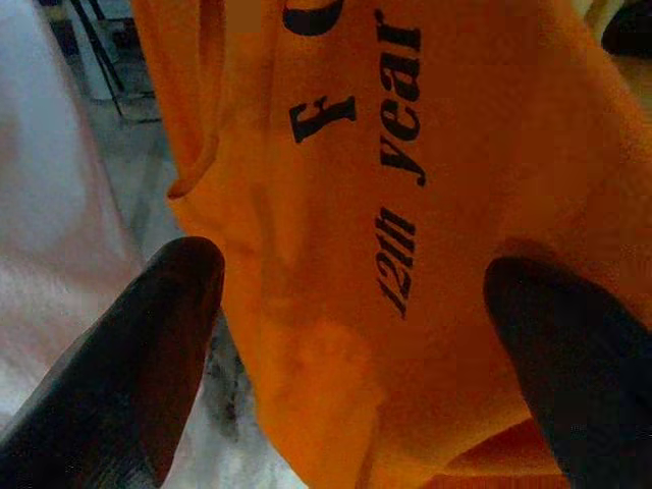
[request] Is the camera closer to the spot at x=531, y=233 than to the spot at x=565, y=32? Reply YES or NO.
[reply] NO
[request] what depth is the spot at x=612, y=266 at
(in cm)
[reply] 8.1 cm.
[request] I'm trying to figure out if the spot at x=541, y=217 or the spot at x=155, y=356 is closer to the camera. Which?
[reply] That would be the spot at x=155, y=356.
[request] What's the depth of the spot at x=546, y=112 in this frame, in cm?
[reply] Its depth is about 8.1 cm.
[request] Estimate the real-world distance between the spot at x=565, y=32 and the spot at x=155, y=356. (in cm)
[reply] I'd say 8.9 cm.
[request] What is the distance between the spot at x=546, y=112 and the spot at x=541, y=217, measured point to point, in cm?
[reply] 2.3 cm or so.
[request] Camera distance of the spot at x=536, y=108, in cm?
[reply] It's 8.2 cm away.
